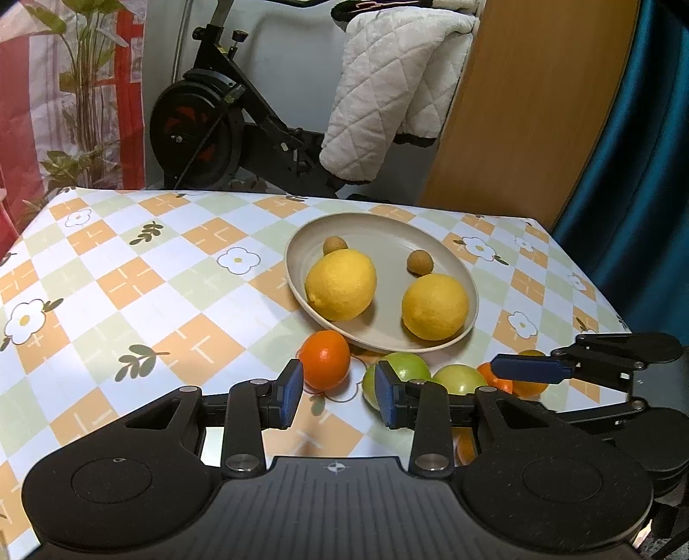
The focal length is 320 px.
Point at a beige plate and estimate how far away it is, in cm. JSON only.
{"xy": [430, 241], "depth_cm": 36.7}
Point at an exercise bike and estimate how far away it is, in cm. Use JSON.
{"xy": [206, 116], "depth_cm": 94.9}
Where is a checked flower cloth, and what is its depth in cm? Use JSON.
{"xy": [129, 280], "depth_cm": 26.5}
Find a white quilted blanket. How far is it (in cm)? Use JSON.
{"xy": [387, 86], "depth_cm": 62.2}
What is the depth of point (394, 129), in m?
0.706
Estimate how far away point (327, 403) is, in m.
0.224
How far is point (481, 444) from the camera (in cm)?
7.5
